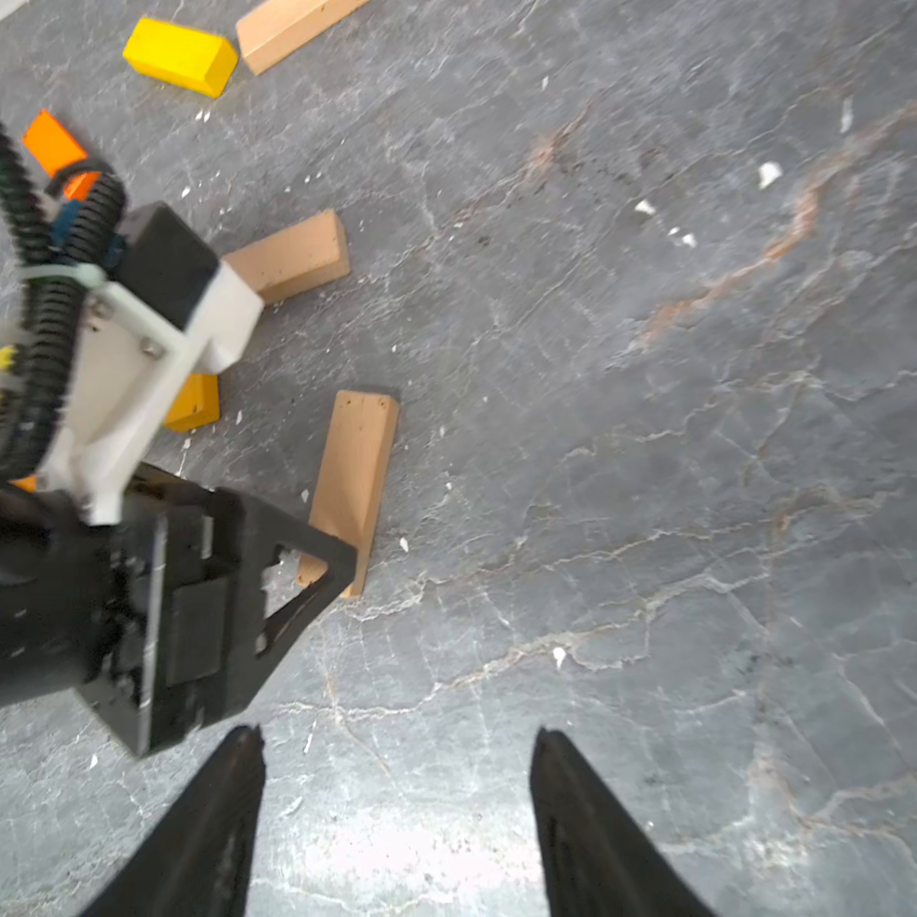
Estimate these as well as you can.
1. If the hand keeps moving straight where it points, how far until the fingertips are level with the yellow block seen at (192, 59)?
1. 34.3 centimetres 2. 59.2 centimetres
1
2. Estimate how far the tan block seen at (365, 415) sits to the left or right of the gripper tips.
2.0 centimetres left
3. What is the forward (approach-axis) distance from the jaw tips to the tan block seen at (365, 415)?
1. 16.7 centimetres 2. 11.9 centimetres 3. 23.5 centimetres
1
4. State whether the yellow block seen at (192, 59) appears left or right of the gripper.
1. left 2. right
1
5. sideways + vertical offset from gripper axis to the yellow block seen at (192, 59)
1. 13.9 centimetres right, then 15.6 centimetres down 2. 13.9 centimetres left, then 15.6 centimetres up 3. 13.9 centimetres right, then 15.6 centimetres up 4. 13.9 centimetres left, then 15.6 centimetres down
2
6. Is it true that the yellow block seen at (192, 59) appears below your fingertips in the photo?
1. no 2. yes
1
